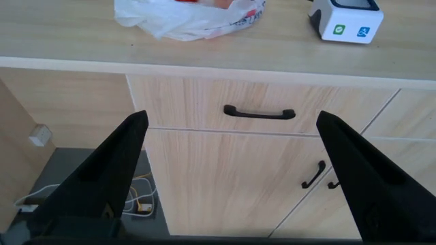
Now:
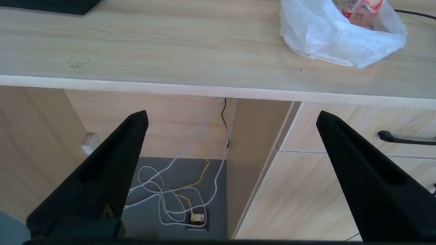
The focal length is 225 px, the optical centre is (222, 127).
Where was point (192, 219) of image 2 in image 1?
[139, 209]
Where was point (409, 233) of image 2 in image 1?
on the gripper
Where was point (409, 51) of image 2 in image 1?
[265, 29]
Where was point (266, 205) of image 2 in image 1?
[170, 188]
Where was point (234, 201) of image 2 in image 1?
hidden
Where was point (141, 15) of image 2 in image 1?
out of view
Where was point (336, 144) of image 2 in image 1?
on the gripper
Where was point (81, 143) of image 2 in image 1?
[28, 134]
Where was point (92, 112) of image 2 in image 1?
[37, 103]
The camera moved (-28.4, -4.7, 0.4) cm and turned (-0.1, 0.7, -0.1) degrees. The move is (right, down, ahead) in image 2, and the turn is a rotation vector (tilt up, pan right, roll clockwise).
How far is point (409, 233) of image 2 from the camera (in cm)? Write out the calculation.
Match in image 1: it moves with the camera, so can't triangulate
Depth ≈ 7.0 cm
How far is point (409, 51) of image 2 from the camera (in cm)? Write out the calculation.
Match in image 1: (265, 29)
Lens distortion: small
Corrected for the turn = (265, 29) rotated by (0.1, -0.7, 0.1) degrees = (262, 29)
Disparity in x = 262 - 409 = -147 px
Pixels from centre = 262 - 222 = 40 px
Depth = (focal length · move right - pixels from centre · move ahead) / disparity = (225 · (-28.4) - 40 · 0.4) / (-147) = (-6390 - 16) / (-147) = -6406 / (-147) = 43.6 cm
